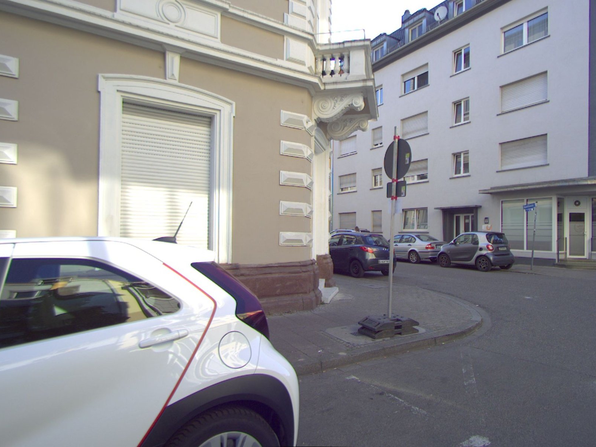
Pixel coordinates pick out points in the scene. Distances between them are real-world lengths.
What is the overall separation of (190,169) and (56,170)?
6.19ft

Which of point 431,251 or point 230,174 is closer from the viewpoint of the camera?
point 230,174

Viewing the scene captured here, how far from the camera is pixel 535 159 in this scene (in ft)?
53.4

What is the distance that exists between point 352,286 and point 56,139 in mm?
6775

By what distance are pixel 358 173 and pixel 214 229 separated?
21.4m

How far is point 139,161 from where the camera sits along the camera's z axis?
587 centimetres

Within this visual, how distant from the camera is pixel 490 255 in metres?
14.1

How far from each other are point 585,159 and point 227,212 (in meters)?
15.5

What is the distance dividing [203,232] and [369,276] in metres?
6.63

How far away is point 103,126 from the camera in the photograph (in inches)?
211

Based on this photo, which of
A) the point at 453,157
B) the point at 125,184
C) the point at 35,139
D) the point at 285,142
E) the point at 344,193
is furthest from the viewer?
the point at 344,193

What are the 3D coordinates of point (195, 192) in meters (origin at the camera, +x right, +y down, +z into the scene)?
(-1.74, -0.51, 6.30)

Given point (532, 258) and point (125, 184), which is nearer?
point (125, 184)

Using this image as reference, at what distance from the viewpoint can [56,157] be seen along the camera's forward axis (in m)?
5.07

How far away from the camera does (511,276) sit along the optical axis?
37.3 feet

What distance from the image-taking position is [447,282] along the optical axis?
34.5 ft

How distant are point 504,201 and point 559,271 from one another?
4907mm

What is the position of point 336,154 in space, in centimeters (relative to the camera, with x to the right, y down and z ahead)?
(304, -528, 2893)

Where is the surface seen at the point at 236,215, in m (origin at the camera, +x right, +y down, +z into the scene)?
(-1.05, -0.13, 6.37)

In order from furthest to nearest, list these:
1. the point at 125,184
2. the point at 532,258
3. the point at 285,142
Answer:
the point at 532,258, the point at 285,142, the point at 125,184

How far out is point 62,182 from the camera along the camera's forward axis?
5125 millimetres

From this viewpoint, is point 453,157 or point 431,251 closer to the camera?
point 431,251

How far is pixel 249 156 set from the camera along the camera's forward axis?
6.49m
